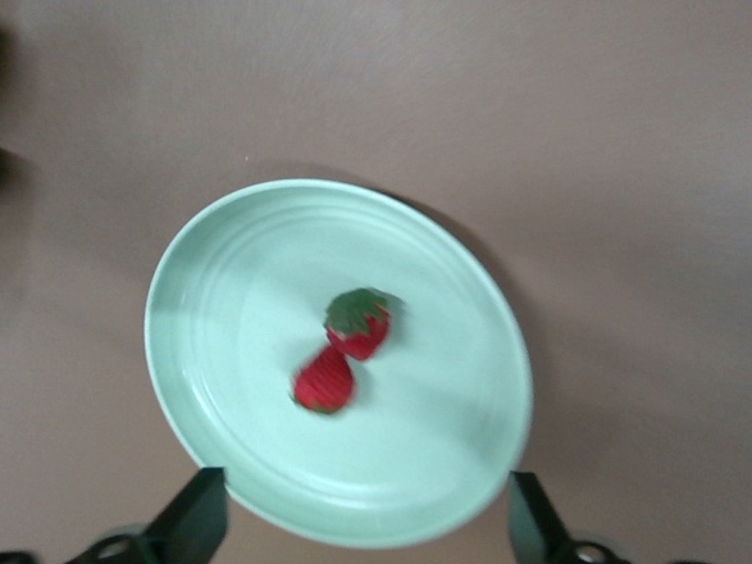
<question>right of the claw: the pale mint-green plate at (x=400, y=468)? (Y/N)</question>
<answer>Y</answer>
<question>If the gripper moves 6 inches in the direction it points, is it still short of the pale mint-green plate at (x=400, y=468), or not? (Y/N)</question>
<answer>N</answer>
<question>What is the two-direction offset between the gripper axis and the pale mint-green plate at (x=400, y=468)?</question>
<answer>0.4 inches right / 1.3 inches down</answer>
